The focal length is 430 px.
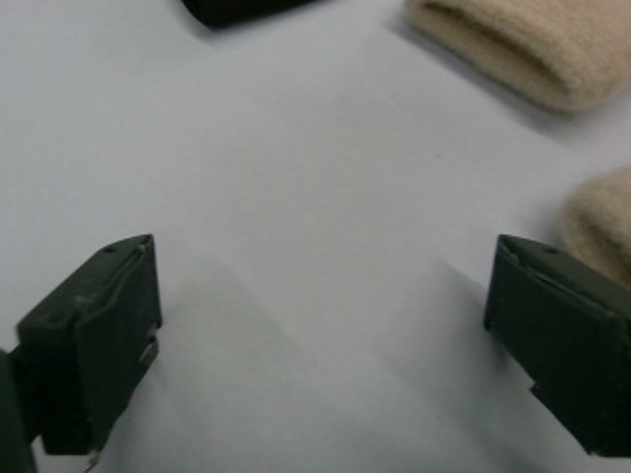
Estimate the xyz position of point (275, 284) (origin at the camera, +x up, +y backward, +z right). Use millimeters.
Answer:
(-12, -109, -10)

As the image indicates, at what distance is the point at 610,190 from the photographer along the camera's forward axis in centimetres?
10.6

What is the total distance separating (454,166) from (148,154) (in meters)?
0.09

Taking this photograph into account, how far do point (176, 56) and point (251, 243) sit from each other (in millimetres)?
77

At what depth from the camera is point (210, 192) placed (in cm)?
12.0

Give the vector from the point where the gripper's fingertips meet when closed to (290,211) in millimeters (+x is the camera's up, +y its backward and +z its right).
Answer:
(13, -6, -8)

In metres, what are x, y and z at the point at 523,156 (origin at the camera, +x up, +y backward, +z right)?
(0.024, -0.133, 0.062)

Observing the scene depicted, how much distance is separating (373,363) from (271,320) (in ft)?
0.09

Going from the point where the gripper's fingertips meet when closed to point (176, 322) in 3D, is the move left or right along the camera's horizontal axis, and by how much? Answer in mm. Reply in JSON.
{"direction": "left", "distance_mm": 35}

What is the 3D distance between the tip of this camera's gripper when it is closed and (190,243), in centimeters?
3.5

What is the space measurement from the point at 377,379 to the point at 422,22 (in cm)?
12.0

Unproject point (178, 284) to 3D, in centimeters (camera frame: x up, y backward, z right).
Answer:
(-1.2, -10.7, -3.5)

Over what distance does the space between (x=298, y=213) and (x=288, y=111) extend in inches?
1.49

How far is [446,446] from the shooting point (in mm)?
95

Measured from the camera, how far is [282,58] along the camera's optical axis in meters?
0.15

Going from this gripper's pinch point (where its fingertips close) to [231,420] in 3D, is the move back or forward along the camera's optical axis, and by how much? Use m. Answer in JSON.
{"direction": "back", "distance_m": 0.019}

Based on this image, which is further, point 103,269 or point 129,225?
point 129,225

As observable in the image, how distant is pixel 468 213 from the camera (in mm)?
122

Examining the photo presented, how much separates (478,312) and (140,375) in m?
0.08

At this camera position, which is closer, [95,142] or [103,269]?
[103,269]

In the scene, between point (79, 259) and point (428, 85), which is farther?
point (428, 85)

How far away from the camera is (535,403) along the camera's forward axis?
10.0cm

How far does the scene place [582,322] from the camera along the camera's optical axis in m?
0.07

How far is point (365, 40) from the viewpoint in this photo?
15.3 centimetres

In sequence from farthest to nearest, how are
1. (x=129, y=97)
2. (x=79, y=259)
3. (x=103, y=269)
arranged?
(x=129, y=97) → (x=79, y=259) → (x=103, y=269)

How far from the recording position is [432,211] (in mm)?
122

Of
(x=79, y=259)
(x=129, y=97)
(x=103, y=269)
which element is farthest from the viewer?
(x=129, y=97)
